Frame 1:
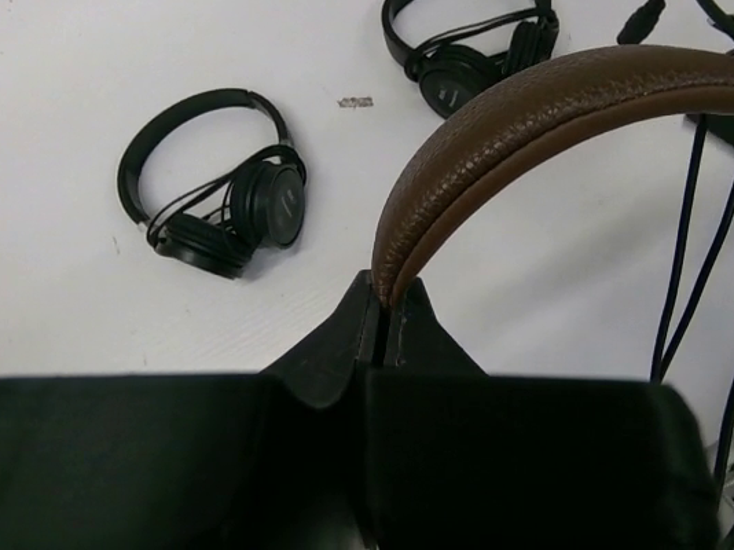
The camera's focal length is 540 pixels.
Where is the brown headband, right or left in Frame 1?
Right.
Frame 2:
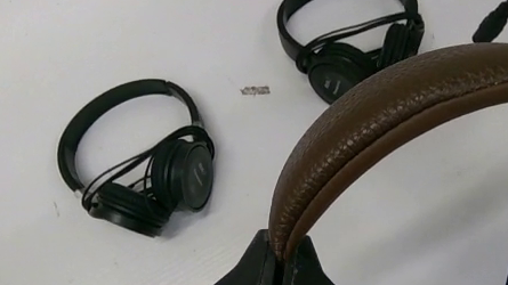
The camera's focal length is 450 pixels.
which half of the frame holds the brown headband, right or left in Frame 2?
Right.
